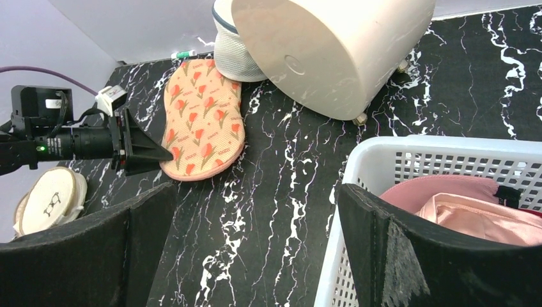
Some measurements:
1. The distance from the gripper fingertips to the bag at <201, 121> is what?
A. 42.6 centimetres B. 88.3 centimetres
A
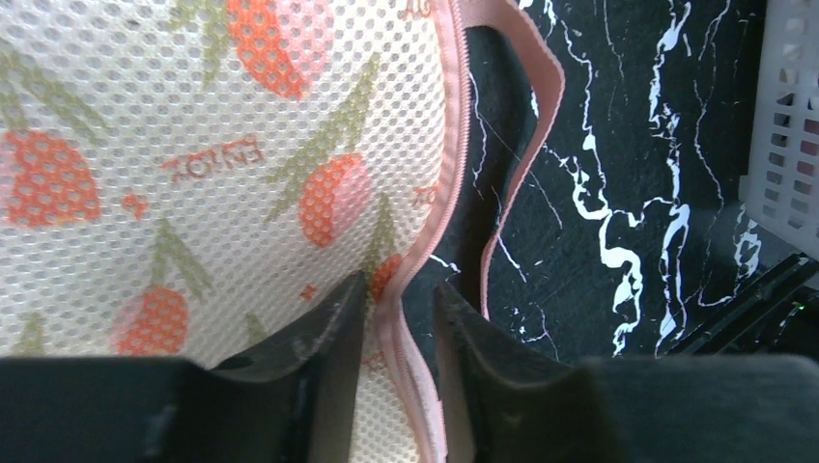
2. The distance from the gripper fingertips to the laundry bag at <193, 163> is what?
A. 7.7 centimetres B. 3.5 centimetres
A
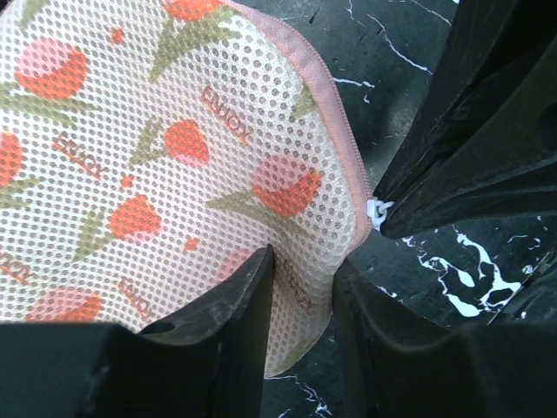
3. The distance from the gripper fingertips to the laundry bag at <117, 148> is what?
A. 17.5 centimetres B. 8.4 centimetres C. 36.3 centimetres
B
